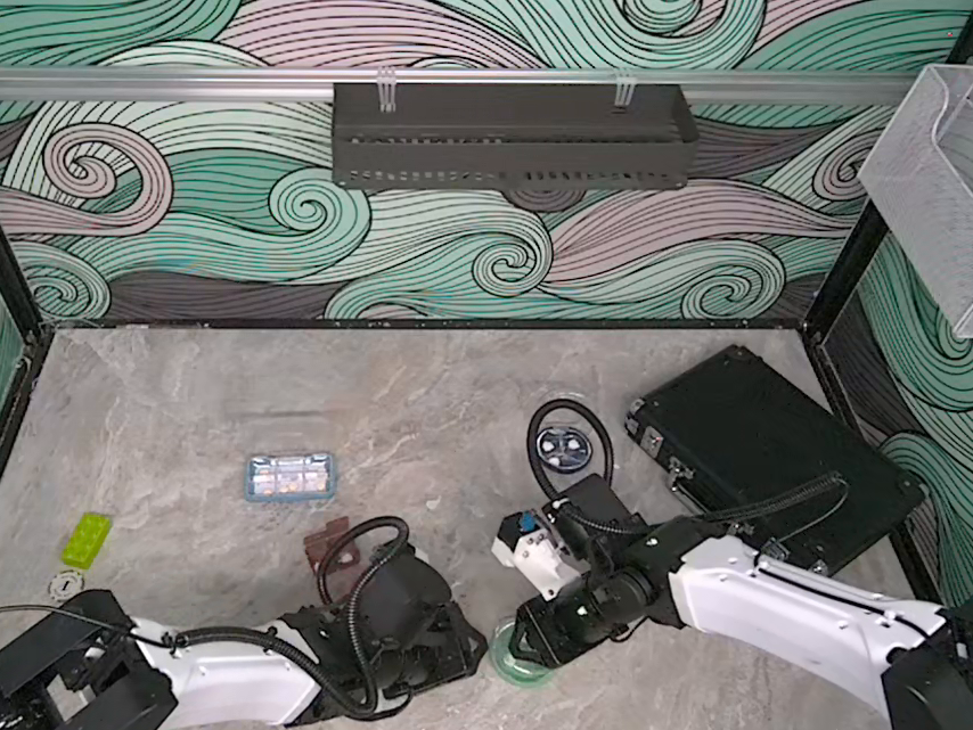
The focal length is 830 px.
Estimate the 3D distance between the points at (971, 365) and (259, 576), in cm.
86.8
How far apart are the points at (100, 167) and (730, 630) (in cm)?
91.9
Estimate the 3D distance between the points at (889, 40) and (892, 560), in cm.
60.8
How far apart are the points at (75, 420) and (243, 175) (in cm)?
40.2
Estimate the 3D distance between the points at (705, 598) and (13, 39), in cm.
92.9
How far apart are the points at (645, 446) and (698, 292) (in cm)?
31.5
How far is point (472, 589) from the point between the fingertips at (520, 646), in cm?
11.8
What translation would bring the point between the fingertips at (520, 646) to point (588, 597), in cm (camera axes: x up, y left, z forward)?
8.0, -4.5, -11.3
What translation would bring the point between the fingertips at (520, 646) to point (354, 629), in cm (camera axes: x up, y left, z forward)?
6.8, 16.7, -17.4
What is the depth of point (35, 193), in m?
1.108
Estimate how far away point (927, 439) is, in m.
1.043
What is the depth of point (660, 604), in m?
0.644
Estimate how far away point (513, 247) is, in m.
1.191
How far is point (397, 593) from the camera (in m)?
0.681
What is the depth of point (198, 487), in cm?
105.5
